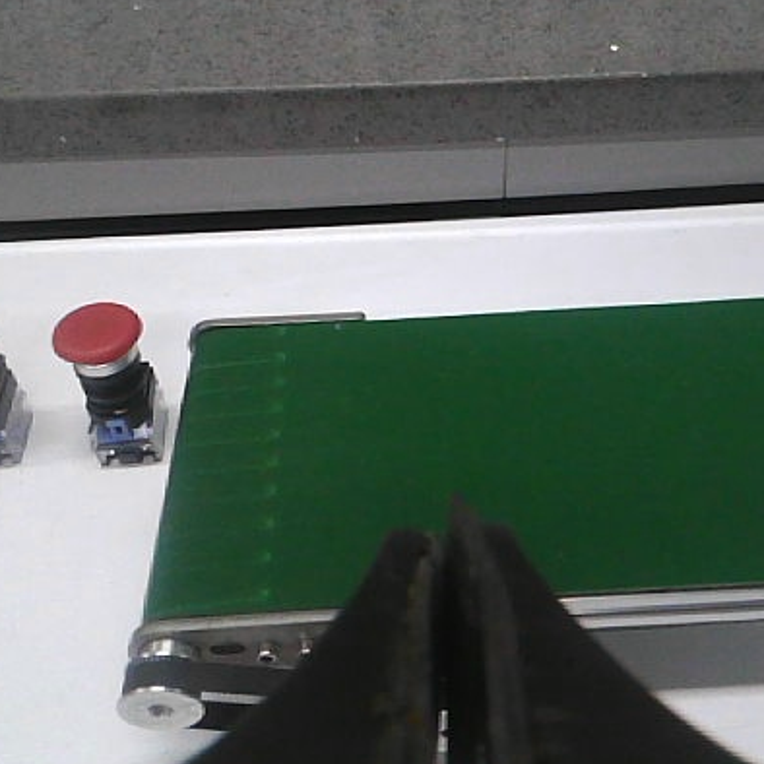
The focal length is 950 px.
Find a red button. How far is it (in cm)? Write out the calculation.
Pixel: (95, 334)
Edge pixels: (55, 333), (140, 333)
Apparent size = 140 - 55 = 85 px
True size ≈ 3.7 cm
Distance = focal length · true size / apparent size = 950 · 3.7 / 85 = 41.4 cm
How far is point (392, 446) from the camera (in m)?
0.380
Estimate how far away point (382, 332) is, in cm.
42.8
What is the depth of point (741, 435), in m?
0.382
